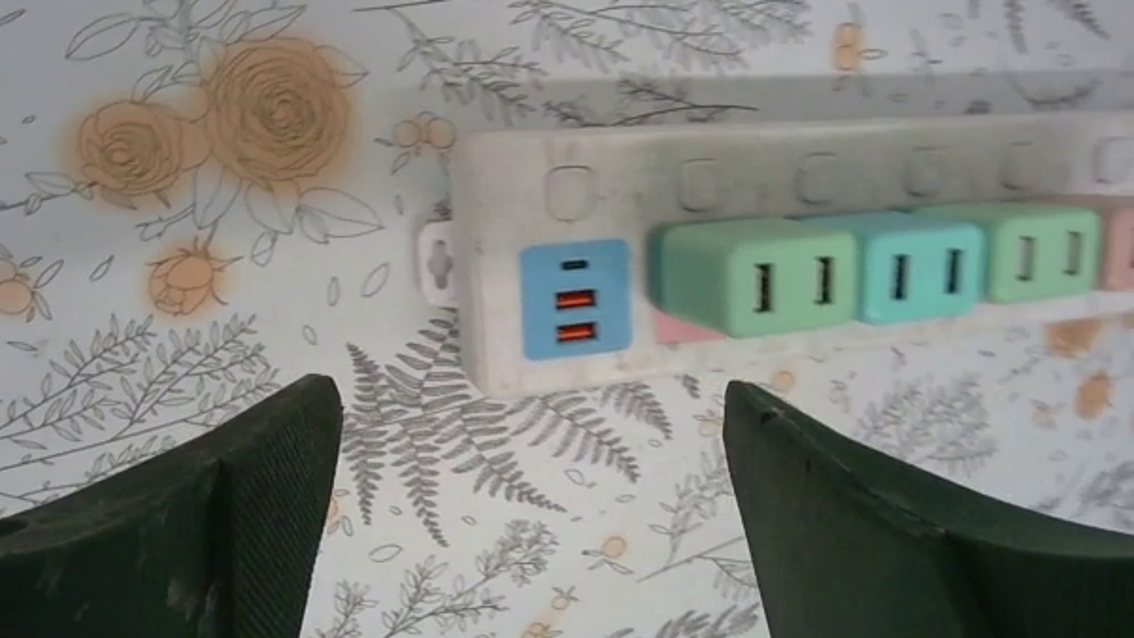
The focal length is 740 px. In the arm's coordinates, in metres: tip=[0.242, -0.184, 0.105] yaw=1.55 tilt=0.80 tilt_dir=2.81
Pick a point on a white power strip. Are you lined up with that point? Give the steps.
White power strip: at (527, 189)
Going straight down, the gripper lands at: (450, 330)
Error right in the picture ≈ 0.019 m
Error up in the picture ≈ 0.042 m
Picture right, in the arm's axes = (cos(yaw), sin(yaw)) = (cos(1.55), sin(1.55)) = (0.021, 1.000)
Picture up, in the arm's axes = (-sin(yaw), cos(yaw)) = (-1.000, 0.021)
Move = error right × picture right + error up × picture up = 0.019 × (0.021, 1.000) + 0.042 × (-1.000, 0.021) = (-0.042, 0.020) m
Target = tip + move = (0.242, -0.184) + (-0.042, 0.020) = (0.200, -0.164) m
Distance to move = √((-0.042)² + 0.020²) = 0.047 m
Lined up (within 0.02 m)? 0.047 ≥ 0.02, so no
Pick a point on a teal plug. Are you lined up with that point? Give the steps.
Teal plug: at (738, 278)
Going straight down, the gripper lands at: (450, 330)
Error right in the picture ≈ 0.061 m
Error up in the picture ≈ 0.020 m
Picture right, in the arm's axes = (cos(yaw), sin(yaw)) = (cos(1.55), sin(1.55)) = (0.021, 1.000)
Picture up, in the arm's axes = (-sin(yaw), cos(yaw)) = (-1.000, 0.021)
Move = error right × picture right + error up × picture up = 0.061 × (0.021, 1.000) + 0.020 × (-1.000, 0.021) = (-0.019, 0.061) m
Target = tip + move = (0.242, -0.184) + (-0.019, 0.061) = (0.223, -0.123) m
Distance to move = √((-0.019)² + 0.061²) = 0.064 m
Lined up (within 0.02 m)? 0.064 ≥ 0.02, so no
